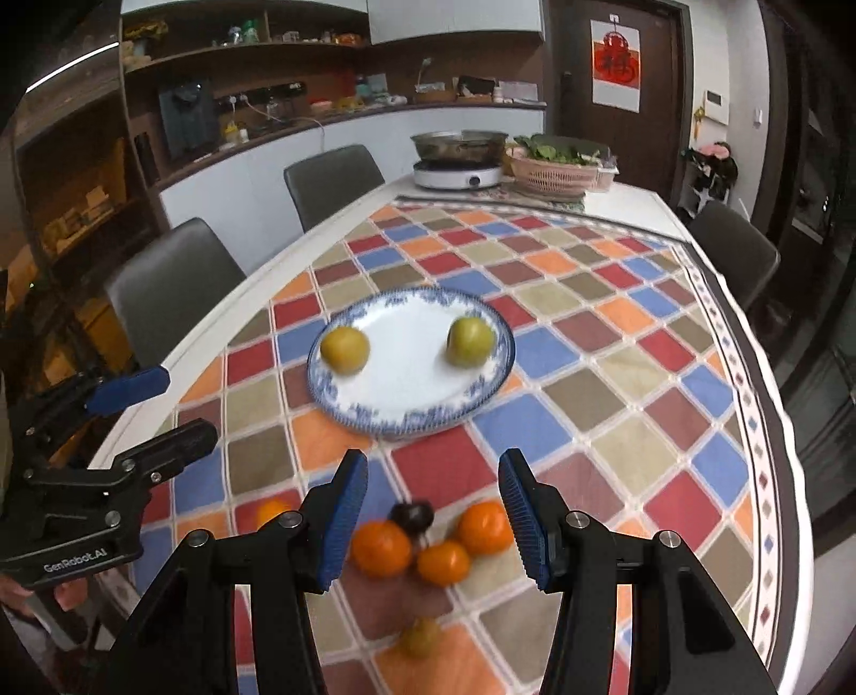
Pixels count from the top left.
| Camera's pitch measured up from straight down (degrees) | 48 |
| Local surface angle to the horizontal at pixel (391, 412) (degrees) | 17 |
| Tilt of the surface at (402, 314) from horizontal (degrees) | 6 |
